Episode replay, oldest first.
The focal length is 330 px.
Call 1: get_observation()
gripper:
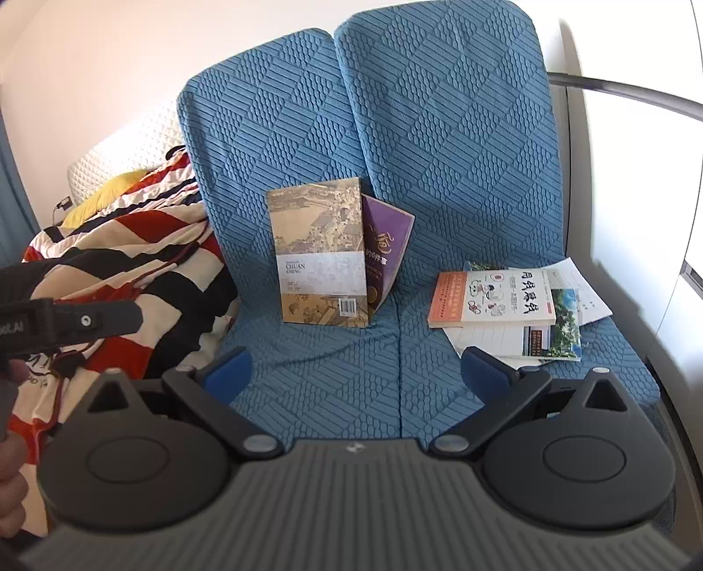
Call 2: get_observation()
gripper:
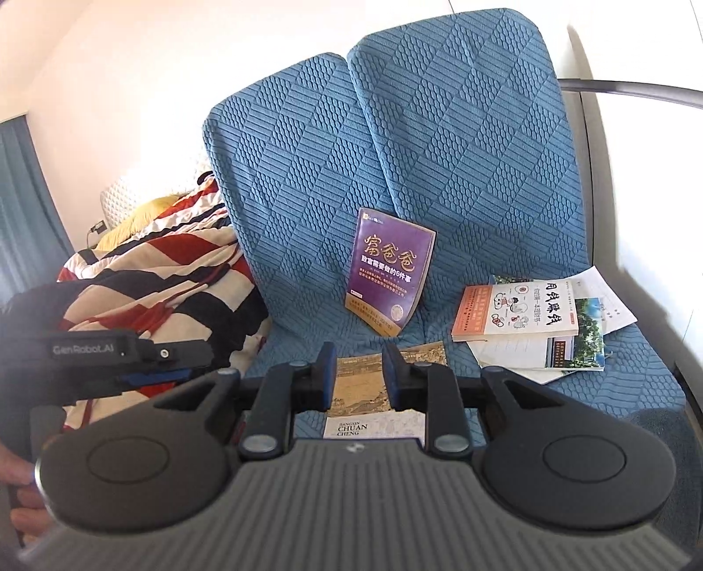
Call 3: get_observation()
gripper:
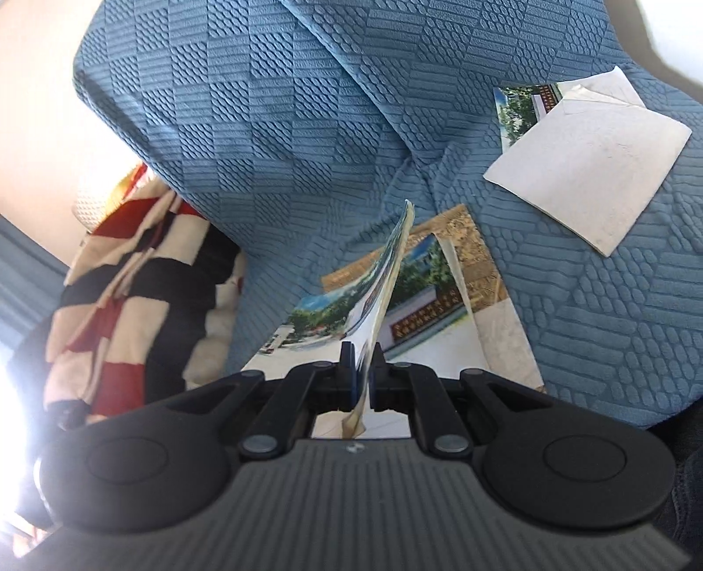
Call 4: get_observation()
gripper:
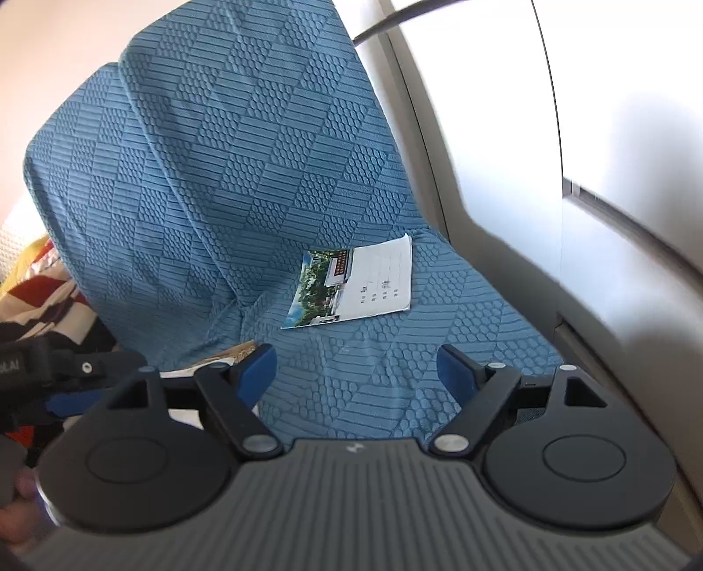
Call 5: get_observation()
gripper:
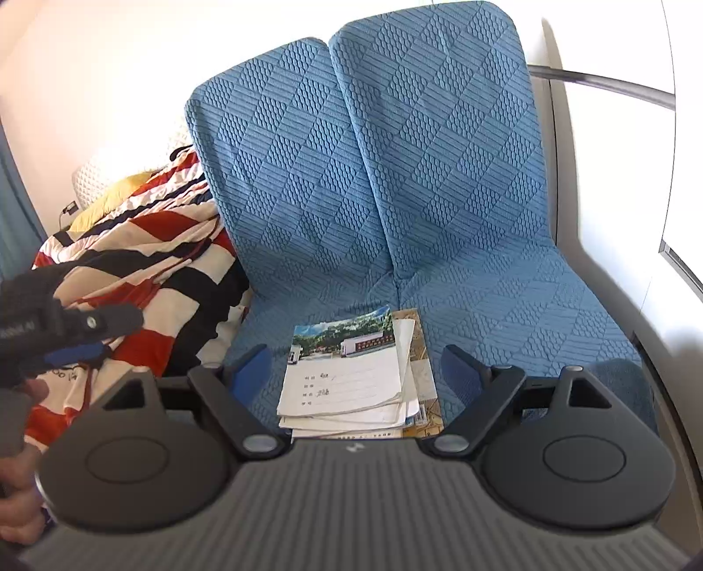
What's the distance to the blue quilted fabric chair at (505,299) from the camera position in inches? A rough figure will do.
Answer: 21
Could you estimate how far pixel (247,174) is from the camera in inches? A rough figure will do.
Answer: 25
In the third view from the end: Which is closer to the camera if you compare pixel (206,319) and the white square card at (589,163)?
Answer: white square card at (589,163)
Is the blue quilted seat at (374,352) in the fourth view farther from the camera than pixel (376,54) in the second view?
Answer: nope
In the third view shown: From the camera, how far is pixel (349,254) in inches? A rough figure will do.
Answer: 17
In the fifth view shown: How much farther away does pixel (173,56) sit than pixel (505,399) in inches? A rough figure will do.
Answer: 43
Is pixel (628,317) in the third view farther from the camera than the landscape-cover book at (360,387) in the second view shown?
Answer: nope
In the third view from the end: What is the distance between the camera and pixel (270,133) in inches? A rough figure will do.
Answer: 17
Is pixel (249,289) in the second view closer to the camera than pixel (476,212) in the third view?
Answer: nope
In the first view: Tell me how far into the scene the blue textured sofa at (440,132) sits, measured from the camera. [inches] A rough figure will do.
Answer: 20
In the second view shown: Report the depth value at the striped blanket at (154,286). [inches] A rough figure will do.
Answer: 26
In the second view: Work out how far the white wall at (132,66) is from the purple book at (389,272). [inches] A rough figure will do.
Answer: 85
